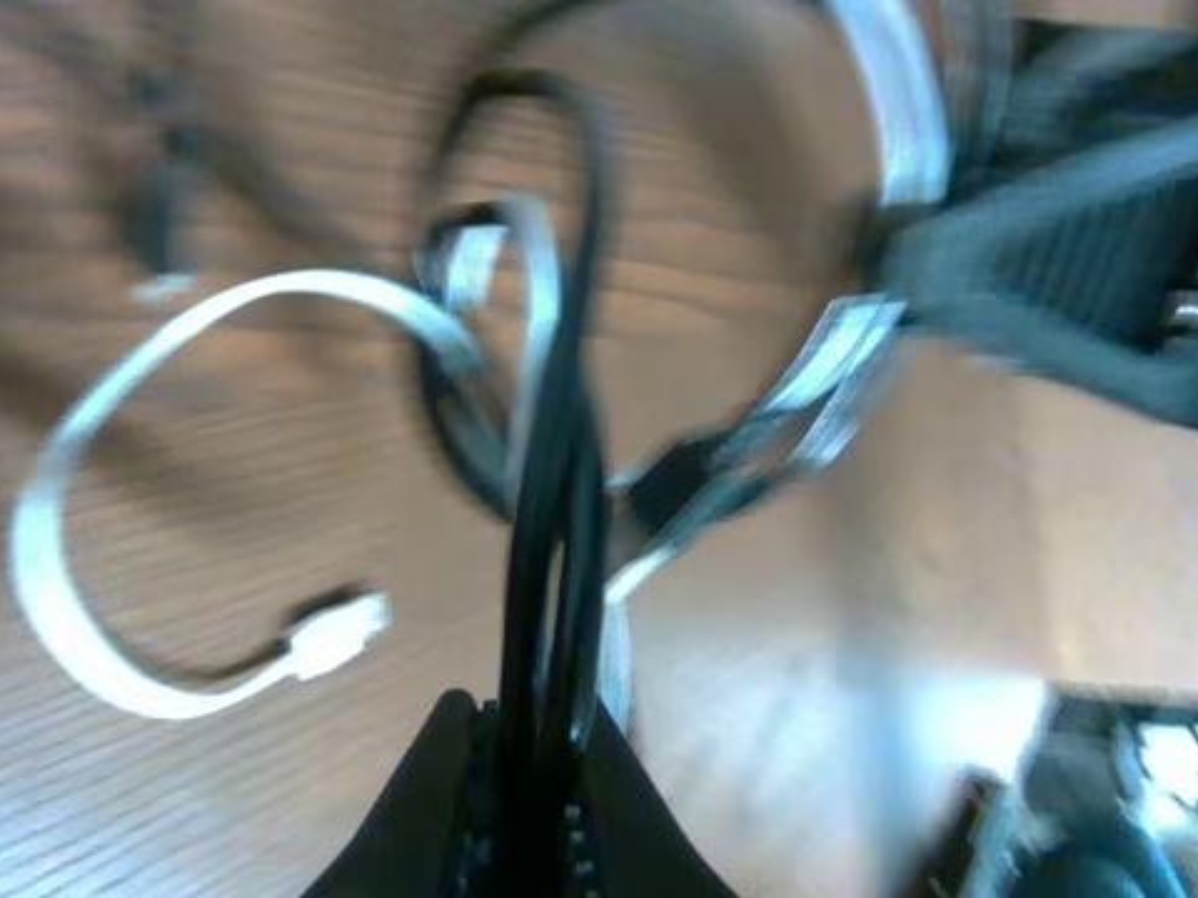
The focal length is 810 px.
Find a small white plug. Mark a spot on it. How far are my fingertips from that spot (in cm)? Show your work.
Where the fingertips would meet: at (514, 737), depth ≈ 9.5 cm
Small white plug: at (330, 634), depth ≈ 22.1 cm
Forward = object depth - fingertip depth = 22.1 - 9.5 = 12.6 cm
Right of the fingertips ≈ -5.2 cm
Down from the fingertips ≈ 1.7 cm
Straight-line distance = √(forward² + right² + down²) = √(12.6² + (-5.2)² + 1.7²) = 13.7 cm
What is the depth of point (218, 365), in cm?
20.3
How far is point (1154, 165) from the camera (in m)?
0.125
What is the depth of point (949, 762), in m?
0.600
